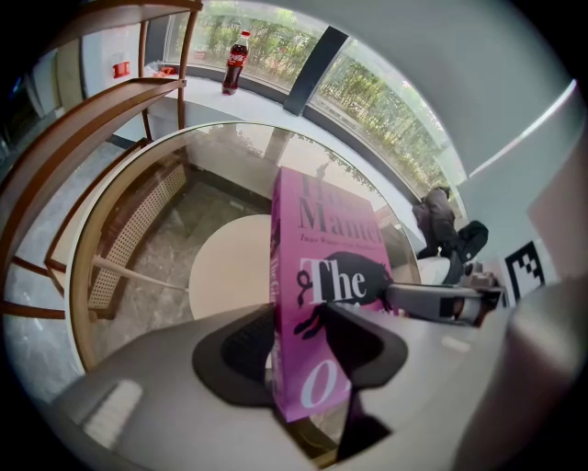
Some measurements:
From the spot at x=334, y=298 to the book at pixel x=317, y=277 it is 25mm.
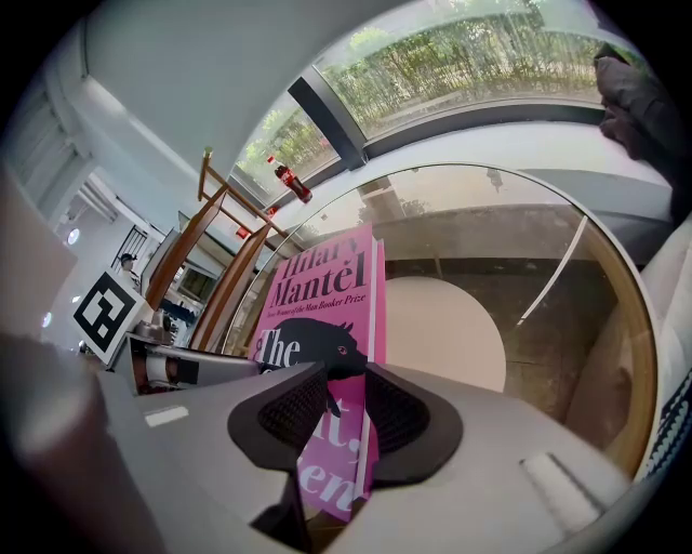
From the spot at x=347, y=193 to the book at pixel x=325, y=293 it is 255mm.
